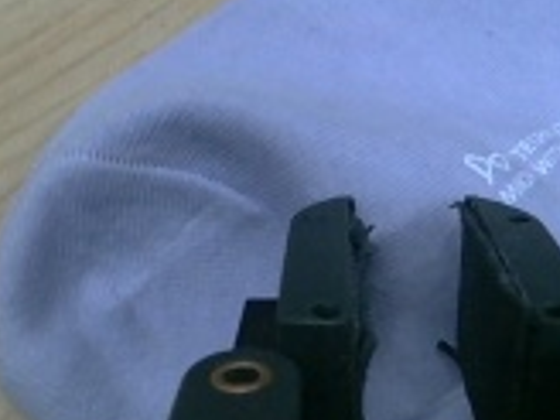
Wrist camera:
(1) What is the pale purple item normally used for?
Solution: It is a sock, worn to keep a foot warm and comfortable.
(2) Let me know whether the spot at x=404, y=192 is farther from the camera than 0.2 m. (yes/no)
Solution: no
(3) How far off is the sock at x=377, y=66 from whoever took this picture? A rough figure will do. Tell me briefly.
Solution: Somewhere near 0.12 m.
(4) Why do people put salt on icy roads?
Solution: Salt lowers the freezing point of water, which helps the ice melt.
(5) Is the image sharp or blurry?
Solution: Blurry
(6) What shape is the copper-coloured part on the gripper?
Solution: It is a round ring with a hole in the middle.
(7) Is it more than 0.08 m from the camera to the spot at x=80, y=93? (yes/no)
Solution: yes
